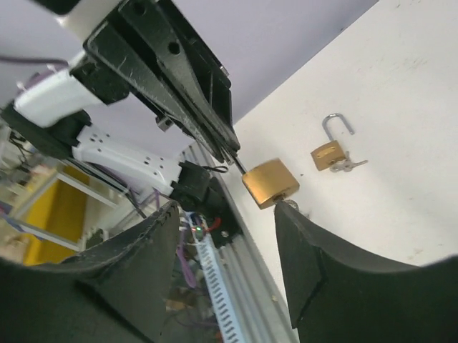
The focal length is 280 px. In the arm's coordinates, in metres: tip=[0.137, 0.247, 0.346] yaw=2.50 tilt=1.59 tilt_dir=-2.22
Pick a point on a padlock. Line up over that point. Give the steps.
Padlock: at (269, 182)
Going straight down, the gripper lands at: (374, 325)
Error right in the picture ~ 0.014 m, after correcting for the viewing angle (in raw pixels, the point is left of the landing spot)
Error up in the picture ~ 0.028 m
Picture right, in the arm's axes = (cos(yaw), sin(yaw)) = (cos(2.50), sin(2.50)) = (-0.801, 0.598)
Picture up, in the arm's axes = (-sin(yaw), cos(yaw)) = (-0.598, -0.801)
Move = error right * picture right + error up * picture up = 0.014 * (-0.801, 0.598) + 0.028 * (-0.598, -0.801) = (-0.028, -0.014) m
Goal = tip + move = (0.137, 0.247) + (-0.028, -0.014) = (0.109, 0.233) m
Length of the move = sqrt((-0.028)**2 + (-0.014)**2) = 0.031 m
Lined up already (within 0.02 m)? 0.031 >= 0.02, so no
